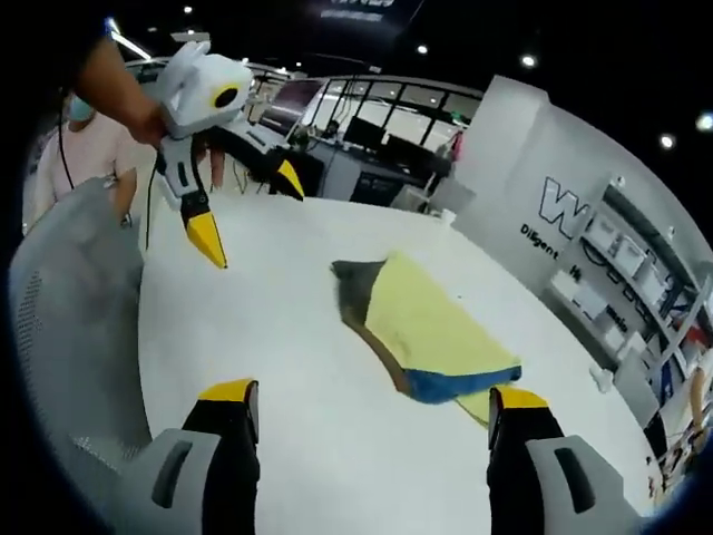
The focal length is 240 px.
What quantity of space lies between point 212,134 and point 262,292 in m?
0.215

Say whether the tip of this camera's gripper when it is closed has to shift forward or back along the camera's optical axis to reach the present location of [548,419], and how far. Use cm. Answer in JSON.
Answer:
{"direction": "back", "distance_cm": 6.9}

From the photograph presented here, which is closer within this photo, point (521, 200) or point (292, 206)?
point (292, 206)

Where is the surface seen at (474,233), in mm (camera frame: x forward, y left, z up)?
(2516, -1197, 521)

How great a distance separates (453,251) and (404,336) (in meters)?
0.558

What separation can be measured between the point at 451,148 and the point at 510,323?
2421mm

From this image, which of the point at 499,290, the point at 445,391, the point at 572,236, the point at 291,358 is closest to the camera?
the point at 291,358

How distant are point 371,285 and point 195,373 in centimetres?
30.5

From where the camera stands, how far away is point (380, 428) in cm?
21.4

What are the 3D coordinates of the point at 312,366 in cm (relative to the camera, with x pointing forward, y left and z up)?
(24.7, 6.5, -9.9)

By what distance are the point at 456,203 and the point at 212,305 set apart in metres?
2.311

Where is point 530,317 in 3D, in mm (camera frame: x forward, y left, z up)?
(644, -529, -127)

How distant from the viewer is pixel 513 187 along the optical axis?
2180mm

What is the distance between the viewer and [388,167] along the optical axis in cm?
229.1

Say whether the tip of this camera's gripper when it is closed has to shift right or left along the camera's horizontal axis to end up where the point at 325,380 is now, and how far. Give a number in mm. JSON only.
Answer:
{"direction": "left", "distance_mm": 60}

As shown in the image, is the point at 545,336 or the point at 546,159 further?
the point at 546,159

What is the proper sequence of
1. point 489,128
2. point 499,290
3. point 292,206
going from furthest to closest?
point 489,128, point 499,290, point 292,206

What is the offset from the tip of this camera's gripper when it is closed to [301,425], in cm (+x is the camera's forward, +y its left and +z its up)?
(5.9, 7.7, -8.4)

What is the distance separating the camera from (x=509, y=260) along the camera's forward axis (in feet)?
7.652

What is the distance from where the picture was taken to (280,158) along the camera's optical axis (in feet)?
0.709

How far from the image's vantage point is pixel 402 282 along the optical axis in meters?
0.452

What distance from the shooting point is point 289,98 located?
0.580 meters

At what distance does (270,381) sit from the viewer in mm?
209

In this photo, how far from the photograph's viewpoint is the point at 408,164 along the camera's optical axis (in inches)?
107.16

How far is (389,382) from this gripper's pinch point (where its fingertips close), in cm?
16.0

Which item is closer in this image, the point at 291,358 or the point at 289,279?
the point at 291,358

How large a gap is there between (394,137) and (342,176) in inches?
75.82
